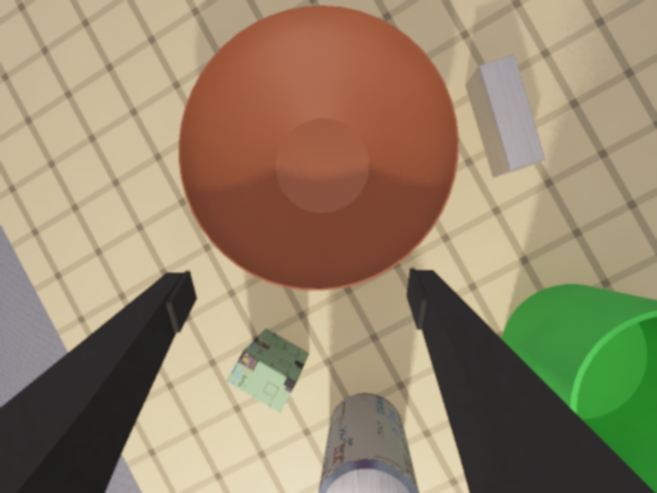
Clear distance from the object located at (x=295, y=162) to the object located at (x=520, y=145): 4.5 cm
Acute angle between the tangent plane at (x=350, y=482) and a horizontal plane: 0°
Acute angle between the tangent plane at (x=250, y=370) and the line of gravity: 90°
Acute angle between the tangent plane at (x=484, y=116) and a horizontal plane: 90°
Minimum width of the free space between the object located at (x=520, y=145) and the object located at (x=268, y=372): 24.5 cm
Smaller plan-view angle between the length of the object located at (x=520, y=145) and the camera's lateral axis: 73°
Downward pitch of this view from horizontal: 85°
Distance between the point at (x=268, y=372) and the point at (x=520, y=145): 27.9 cm
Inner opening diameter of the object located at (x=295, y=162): 22.4 cm
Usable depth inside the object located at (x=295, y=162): 6.2 cm
